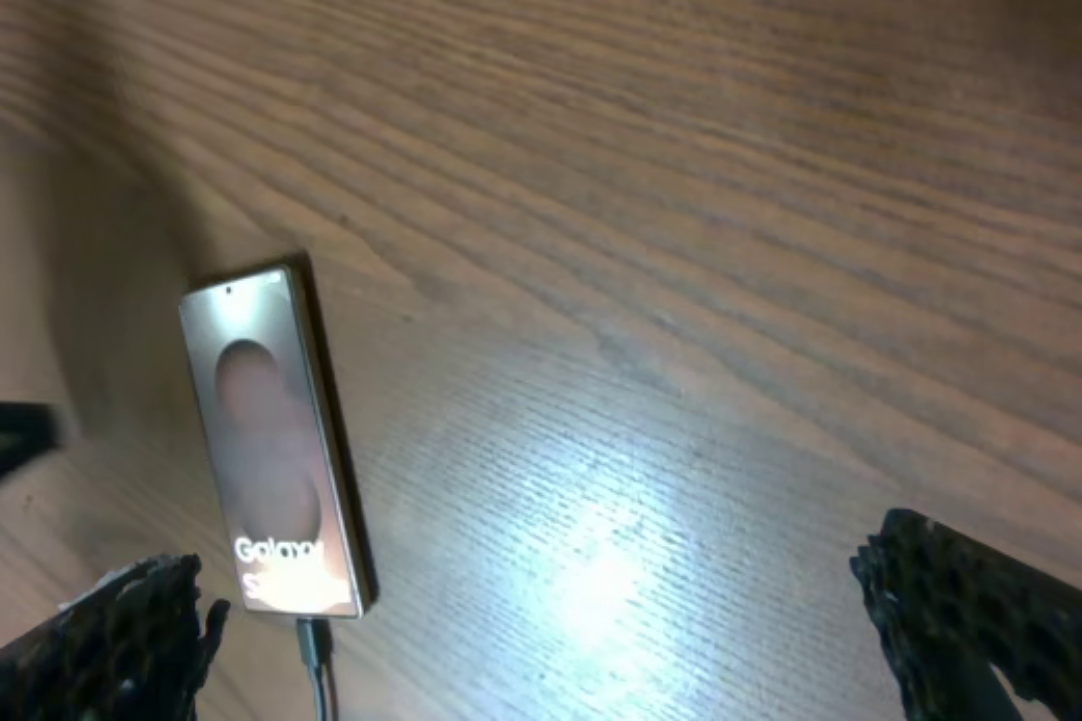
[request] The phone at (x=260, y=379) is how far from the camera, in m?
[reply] I'd say 0.306 metres.
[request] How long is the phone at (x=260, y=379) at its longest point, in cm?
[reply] 16.0 centimetres end to end.
